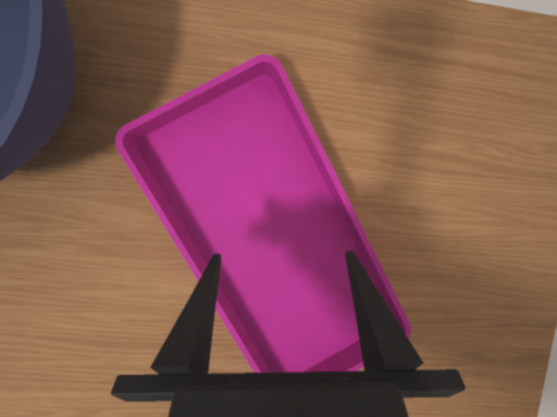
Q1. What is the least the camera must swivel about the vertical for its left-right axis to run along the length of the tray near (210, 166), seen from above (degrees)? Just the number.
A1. 62

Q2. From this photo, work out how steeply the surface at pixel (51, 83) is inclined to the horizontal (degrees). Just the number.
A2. 72

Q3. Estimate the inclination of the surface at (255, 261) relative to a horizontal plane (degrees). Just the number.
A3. 0

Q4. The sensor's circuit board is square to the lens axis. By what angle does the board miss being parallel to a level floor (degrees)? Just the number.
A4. 8

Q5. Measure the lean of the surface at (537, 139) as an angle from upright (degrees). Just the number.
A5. 90

